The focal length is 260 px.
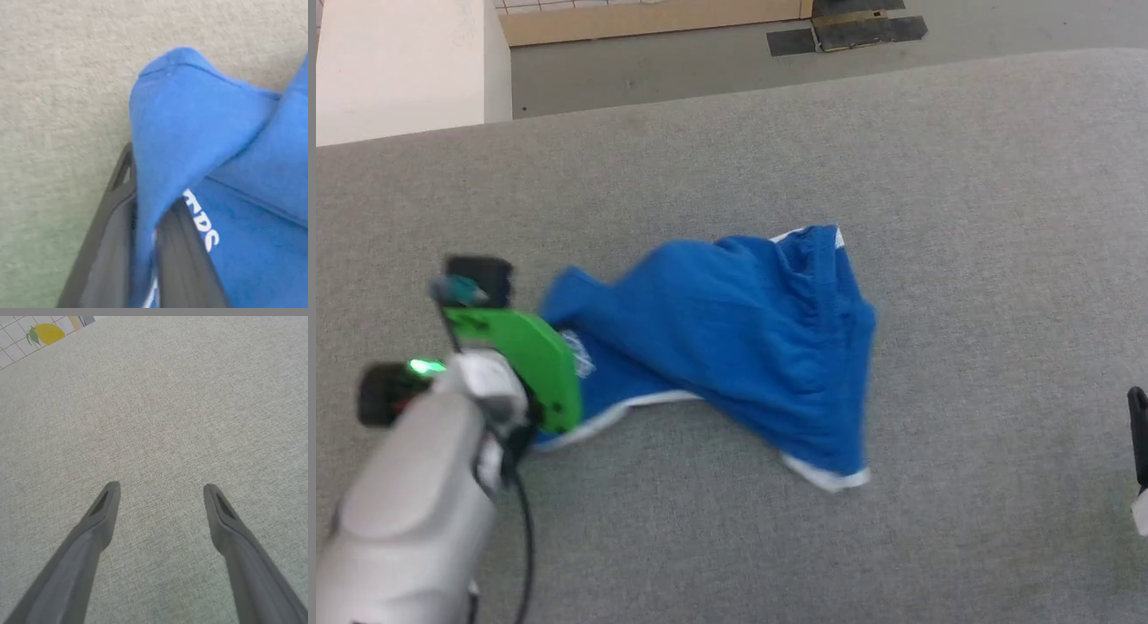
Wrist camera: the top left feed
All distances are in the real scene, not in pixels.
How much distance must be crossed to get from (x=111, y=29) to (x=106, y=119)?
0.059m

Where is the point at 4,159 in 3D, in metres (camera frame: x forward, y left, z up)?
(0.116, 0.069, -0.003)

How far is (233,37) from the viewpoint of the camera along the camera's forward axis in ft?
0.525

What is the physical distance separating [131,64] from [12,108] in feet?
0.218

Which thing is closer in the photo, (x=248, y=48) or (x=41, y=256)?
(x=41, y=256)

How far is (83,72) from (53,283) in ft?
0.331

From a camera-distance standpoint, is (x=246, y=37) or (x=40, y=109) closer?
(x=40, y=109)

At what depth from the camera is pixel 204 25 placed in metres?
0.160

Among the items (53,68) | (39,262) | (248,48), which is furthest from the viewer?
(248,48)

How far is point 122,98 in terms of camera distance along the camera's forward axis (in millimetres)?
135

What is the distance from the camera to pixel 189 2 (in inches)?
6.50

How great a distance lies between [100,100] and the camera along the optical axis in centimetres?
13.3

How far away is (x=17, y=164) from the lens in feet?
0.383

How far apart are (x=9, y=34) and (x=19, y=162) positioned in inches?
3.05

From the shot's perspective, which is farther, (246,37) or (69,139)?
(246,37)

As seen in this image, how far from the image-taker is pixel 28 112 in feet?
0.409

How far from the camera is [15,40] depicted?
13.6 centimetres

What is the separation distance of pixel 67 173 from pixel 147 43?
87 mm

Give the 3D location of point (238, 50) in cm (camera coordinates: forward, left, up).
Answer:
(15.7, -5.1, 6.2)

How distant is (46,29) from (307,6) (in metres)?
0.177

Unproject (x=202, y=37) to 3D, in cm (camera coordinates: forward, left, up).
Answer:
(15.6, -3.0, 7.1)

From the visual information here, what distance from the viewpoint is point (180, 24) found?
0.517 ft

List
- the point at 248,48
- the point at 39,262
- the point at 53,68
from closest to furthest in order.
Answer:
the point at 39,262 → the point at 53,68 → the point at 248,48
